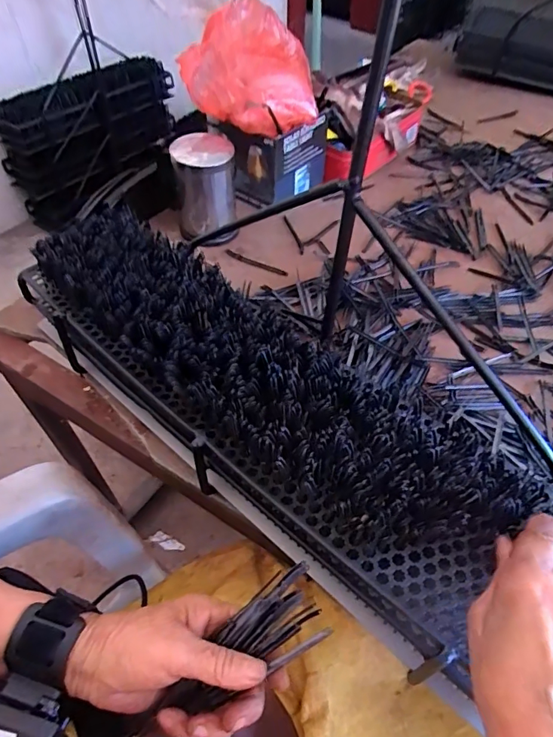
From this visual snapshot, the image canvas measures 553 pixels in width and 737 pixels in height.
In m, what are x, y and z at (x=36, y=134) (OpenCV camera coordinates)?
(-0.684, -0.652, 1.438)

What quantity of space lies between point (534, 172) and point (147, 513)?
974 mm

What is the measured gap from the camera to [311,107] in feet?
2.277

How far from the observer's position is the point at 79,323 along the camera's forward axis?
45.2 centimetres

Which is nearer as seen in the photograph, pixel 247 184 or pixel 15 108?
pixel 247 184

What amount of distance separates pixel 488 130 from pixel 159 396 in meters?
0.848

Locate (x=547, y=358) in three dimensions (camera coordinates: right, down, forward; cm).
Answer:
(32.2, -0.9, 54.6)

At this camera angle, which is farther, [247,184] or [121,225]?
[247,184]

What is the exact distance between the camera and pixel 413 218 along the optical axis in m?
0.744

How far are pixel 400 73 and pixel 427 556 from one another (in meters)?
1.050

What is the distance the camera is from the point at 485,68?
3.441 feet

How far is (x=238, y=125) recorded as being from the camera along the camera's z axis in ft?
2.249

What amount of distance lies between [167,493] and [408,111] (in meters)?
0.859

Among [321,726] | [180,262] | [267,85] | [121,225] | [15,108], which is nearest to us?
[321,726]

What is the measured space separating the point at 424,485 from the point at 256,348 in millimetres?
167

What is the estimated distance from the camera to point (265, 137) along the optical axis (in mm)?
677

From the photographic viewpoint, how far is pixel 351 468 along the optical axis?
29.5 centimetres

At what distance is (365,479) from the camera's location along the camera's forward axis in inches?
11.29

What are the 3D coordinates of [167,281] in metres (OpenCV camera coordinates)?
(-0.098, -0.075, 0.434)

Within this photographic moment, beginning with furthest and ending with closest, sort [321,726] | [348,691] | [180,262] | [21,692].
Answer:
[180,262]
[348,691]
[321,726]
[21,692]

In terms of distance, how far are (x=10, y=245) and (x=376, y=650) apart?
5.298ft

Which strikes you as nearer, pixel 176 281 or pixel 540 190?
pixel 176 281

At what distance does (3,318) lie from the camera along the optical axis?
0.564 metres
